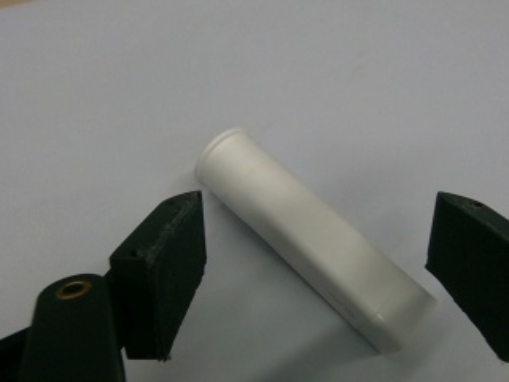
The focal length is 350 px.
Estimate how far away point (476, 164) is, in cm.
16.0
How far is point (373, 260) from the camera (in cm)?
11.2
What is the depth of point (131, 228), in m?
0.136
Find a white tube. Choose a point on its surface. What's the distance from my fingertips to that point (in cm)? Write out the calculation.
Where the fingertips would meet: pixel (317, 214), depth: about 11.4 cm
White tube: pixel (361, 282), depth: about 10.8 cm
Forward = object depth - fingertip depth = 10.8 - 11.4 = -0.6 cm
Right of the fingertips: about 1.4 cm
Down from the fingertips: about 2.1 cm
Total distance = sqrt(forward^2 + right^2 + down^2) = sqrt((-0.6)^2 + 1.4^2 + 2.1^2) = 2.6 cm
